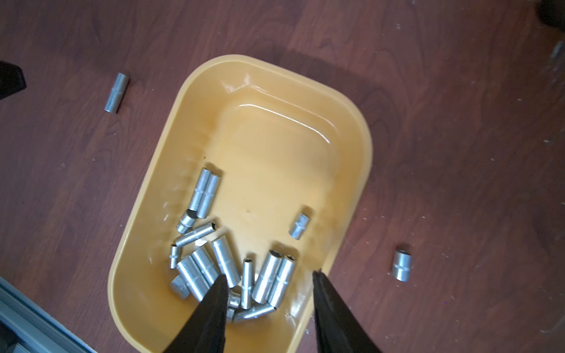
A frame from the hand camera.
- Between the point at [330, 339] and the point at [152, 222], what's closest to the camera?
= point at [330, 339]
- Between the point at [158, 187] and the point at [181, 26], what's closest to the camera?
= point at [158, 187]
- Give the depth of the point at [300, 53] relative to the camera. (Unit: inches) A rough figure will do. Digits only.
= 9
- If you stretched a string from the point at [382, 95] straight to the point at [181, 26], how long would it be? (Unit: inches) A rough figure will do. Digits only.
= 10
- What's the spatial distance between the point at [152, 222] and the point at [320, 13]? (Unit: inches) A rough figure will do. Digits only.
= 11
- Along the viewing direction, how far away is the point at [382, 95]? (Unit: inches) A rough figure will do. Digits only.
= 8
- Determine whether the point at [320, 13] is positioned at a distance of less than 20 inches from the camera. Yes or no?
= Yes
